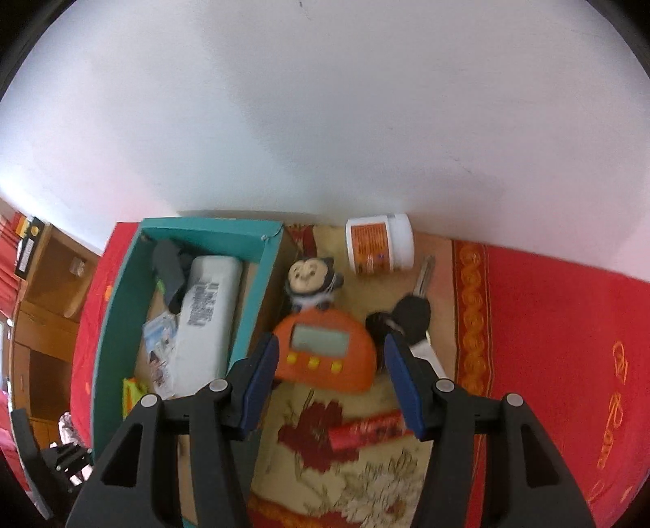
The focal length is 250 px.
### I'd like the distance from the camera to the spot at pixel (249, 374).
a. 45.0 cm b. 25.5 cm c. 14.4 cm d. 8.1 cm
d

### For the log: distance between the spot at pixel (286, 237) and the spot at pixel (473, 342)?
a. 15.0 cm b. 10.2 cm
a

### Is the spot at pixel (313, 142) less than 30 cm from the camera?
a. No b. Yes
b

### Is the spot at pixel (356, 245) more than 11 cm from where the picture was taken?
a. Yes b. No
a

